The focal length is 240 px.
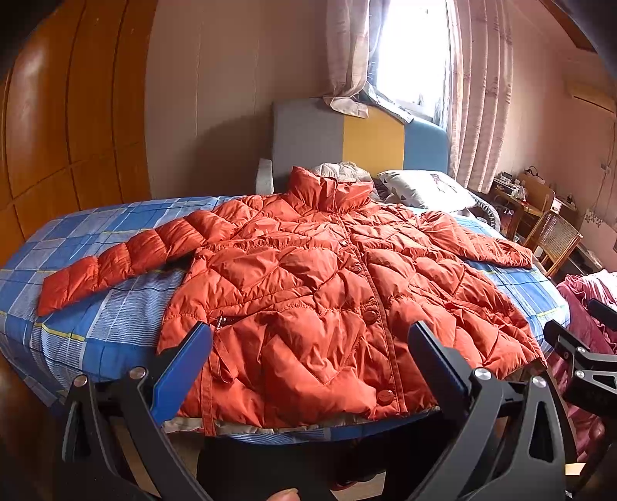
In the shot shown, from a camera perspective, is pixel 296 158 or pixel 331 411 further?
pixel 296 158

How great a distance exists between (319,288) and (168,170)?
63.15 inches

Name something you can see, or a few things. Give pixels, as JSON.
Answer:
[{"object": "wooden wardrobe", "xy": [73, 108]}]

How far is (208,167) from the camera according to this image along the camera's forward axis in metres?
1.420

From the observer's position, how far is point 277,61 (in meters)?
1.096

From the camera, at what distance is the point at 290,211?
52.2 centimetres

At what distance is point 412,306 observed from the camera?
26.2 centimetres

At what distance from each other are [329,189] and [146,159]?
1.494 metres

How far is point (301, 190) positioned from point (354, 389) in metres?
0.468

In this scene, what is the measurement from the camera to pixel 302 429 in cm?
17.6

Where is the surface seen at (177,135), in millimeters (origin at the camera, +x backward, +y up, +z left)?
(-1269, 830, 870)

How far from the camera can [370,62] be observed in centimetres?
110.2

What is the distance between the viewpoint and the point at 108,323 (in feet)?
0.791

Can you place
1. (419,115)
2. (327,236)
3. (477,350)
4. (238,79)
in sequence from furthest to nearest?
(419,115) → (238,79) → (327,236) → (477,350)

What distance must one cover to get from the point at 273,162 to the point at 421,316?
111.2 cm

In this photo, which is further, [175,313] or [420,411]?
[175,313]

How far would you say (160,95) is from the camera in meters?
1.083

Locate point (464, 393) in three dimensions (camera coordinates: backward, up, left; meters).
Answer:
(-0.059, -0.046, -0.054)
